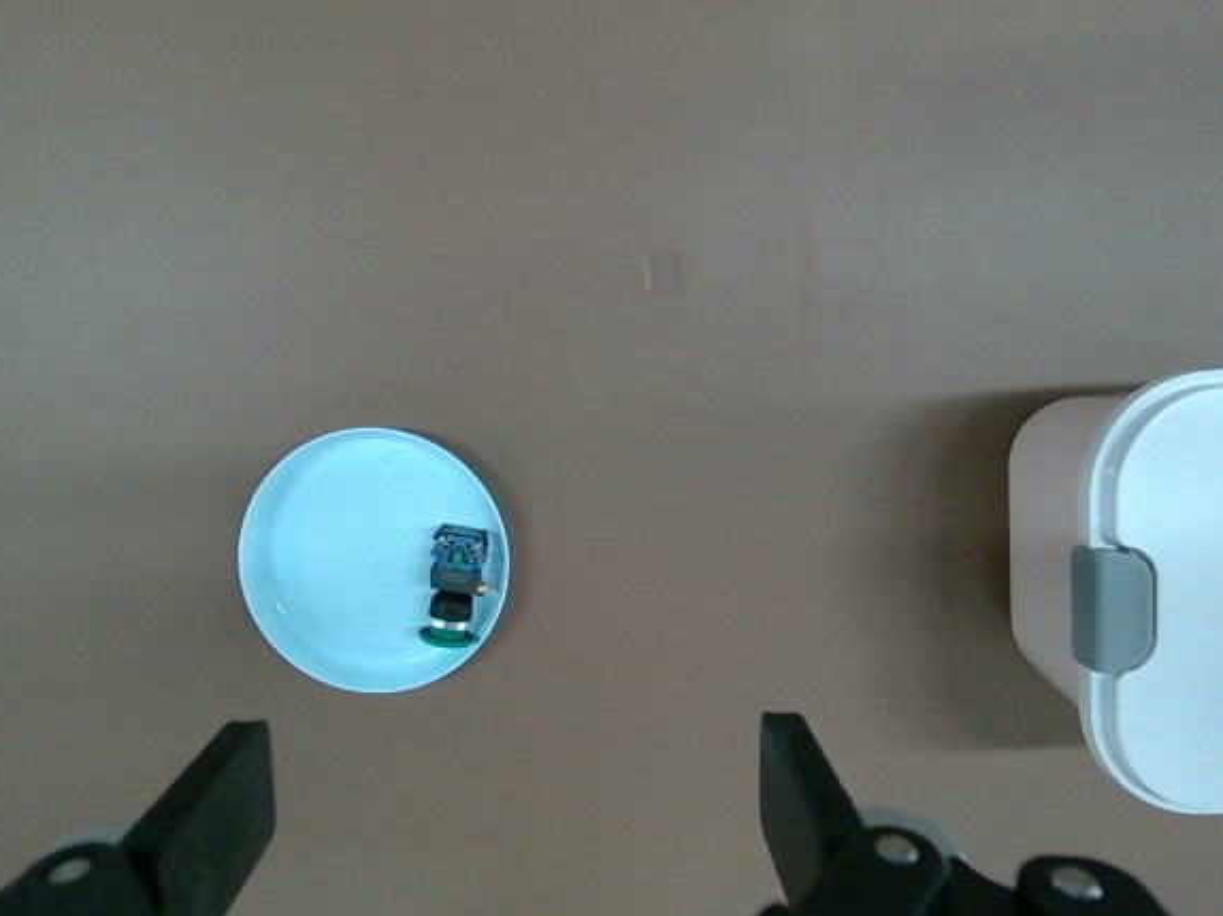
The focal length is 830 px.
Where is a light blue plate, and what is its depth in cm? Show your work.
Position in the image: (346, 514)
Endpoints: (239, 560), (508, 560)
Apparent size = 508 − 239 = 269 px
Actual size ≈ 18.4 cm
Distance from the camera = focal length × actual size / apparent size = 830 × 18.4 / 269 = 56.8 cm
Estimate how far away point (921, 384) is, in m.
0.563
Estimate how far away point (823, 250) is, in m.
0.556
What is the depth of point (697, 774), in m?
0.588
